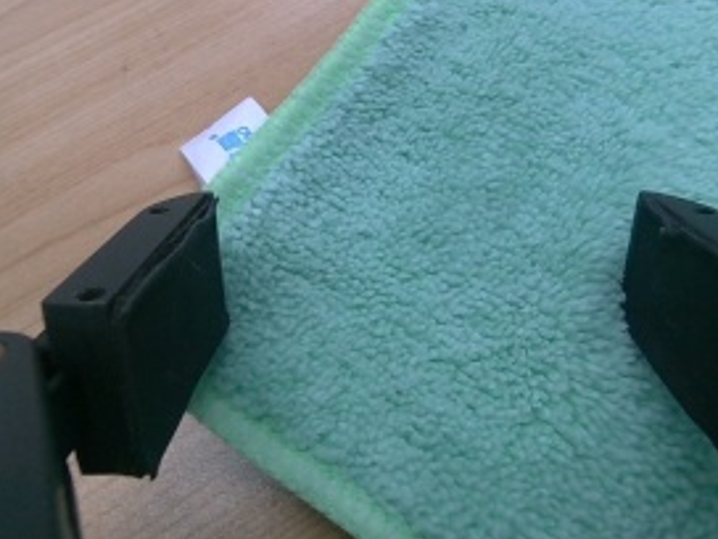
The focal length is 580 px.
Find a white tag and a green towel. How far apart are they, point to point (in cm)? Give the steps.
White tag: at (212, 149), depth ~ 13.0 cm
Green towel: at (579, 62), depth ~ 11.7 cm
Difference in the image plane ~ 8.1 cm
Depth difference = 13.0 - 11.7 = 1.3 cm
Total distance = sqrt(difference in the image plane**2 + depth difference**2) = sqrt(8.1**2 + 1.3**2) = 8.2 cm
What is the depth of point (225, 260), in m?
0.106
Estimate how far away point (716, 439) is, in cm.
7.7
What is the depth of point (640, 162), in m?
0.107
